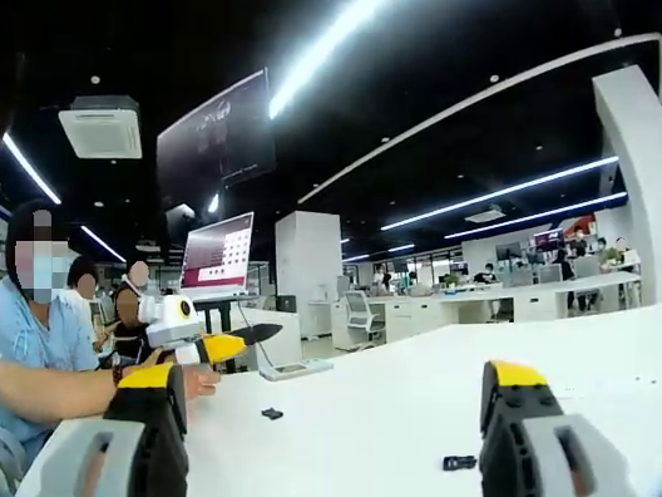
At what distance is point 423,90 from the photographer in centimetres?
222.8

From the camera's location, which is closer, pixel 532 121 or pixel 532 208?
pixel 532 121

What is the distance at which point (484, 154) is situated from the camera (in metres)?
3.30

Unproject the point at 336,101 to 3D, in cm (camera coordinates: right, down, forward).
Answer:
(5.6, -152.4, 242.9)

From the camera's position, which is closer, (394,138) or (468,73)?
(468,73)

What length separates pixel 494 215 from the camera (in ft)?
15.85

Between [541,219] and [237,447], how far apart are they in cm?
663.3

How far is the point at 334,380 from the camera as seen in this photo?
0.47 meters

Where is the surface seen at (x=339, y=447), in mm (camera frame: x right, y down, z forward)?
(9, 219, 231)

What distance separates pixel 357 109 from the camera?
2578 millimetres

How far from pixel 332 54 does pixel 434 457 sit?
97.56 inches

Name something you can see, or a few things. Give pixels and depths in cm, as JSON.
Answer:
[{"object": "monitor", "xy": [221, 255], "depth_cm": 78.6}, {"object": "white table", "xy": [371, 406], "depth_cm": 34.0}]

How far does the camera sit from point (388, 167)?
151.04 inches

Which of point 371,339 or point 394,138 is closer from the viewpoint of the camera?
point 394,138

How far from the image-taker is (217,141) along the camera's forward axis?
2.510 feet

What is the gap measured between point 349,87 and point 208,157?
2020mm

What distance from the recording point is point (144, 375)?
0.262 feet

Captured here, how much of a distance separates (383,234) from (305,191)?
1.98m
